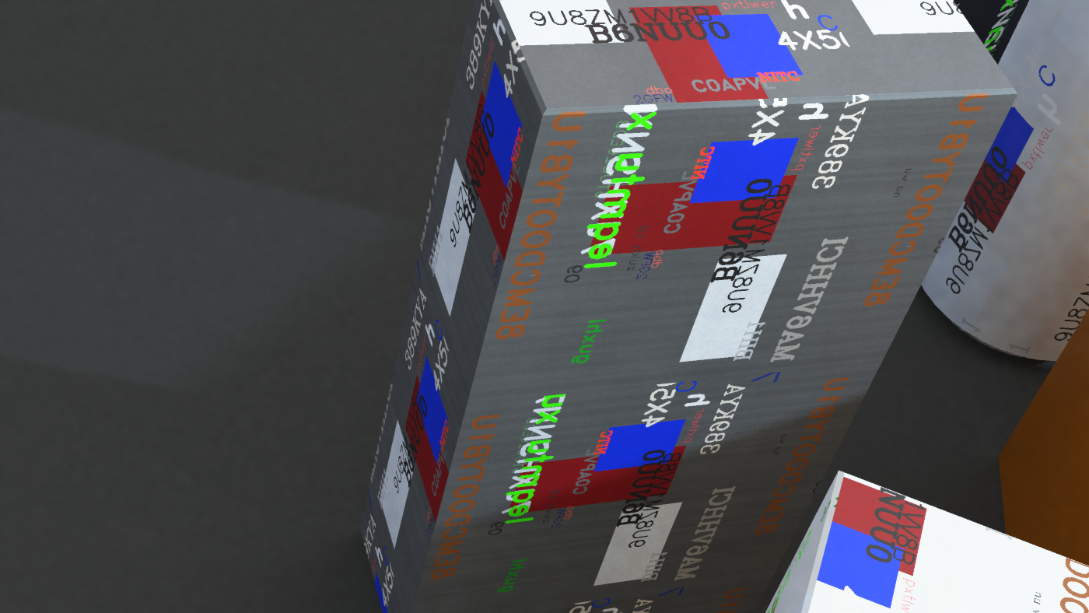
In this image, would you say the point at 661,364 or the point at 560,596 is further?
the point at 560,596

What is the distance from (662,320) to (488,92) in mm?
59

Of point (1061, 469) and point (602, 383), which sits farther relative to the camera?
point (1061, 469)

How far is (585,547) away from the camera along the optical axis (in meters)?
0.397

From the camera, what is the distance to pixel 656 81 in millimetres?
303

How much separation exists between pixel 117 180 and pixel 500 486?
0.625ft

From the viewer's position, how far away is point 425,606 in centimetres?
39.6

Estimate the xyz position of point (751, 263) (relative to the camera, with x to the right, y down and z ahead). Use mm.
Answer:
(40, -8, 338)

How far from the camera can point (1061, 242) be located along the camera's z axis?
1.606 feet

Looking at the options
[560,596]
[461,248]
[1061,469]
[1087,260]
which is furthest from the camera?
[1087,260]

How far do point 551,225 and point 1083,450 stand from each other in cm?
18.8

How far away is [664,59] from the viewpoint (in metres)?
0.308

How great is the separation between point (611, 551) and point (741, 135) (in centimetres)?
12.7

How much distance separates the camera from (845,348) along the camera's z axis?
1.209 feet

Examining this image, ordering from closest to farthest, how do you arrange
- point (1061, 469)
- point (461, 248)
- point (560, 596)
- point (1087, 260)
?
1. point (461, 248)
2. point (560, 596)
3. point (1061, 469)
4. point (1087, 260)

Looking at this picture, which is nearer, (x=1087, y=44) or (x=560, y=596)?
(x=560, y=596)

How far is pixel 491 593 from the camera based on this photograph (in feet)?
1.312

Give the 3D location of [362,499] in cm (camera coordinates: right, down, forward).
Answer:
(-4.6, 4.8, 44.4)

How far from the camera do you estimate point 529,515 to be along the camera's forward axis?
38.1 centimetres

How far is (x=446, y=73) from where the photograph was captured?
56.7 centimetres

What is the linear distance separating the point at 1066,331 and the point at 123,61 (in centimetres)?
29.3

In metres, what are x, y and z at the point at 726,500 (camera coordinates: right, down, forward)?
(0.041, 0.044, 0.400)

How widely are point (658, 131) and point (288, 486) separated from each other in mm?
179
